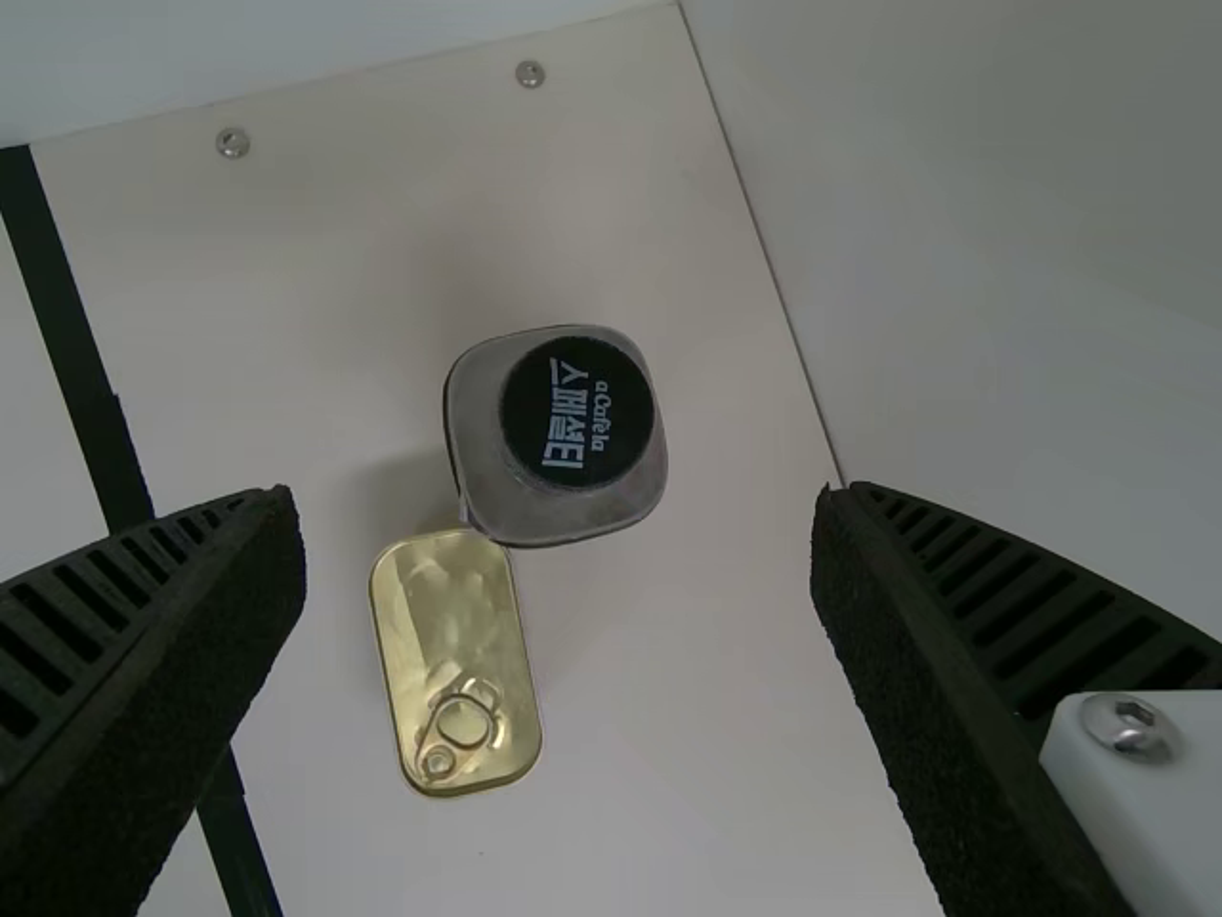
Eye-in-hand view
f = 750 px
**Question:** I'm about to grab the tin. How wide is it? Reply in plain English.
**Answer:** My estimate is 0.054 metres.

**Question:** What is the real-world size of the tin at its longest? Reply in plain English.
**Answer:** Somewhere around 0.100 metres.

**Question:** distance from camera to the tin? Reply in plain English.
**Answer:** Estimated at 0.289 metres.

